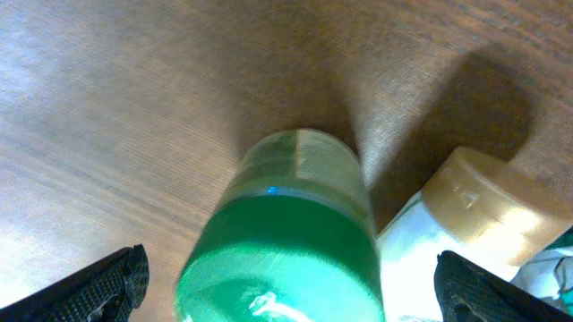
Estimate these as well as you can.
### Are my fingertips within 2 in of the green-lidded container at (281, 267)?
Yes.

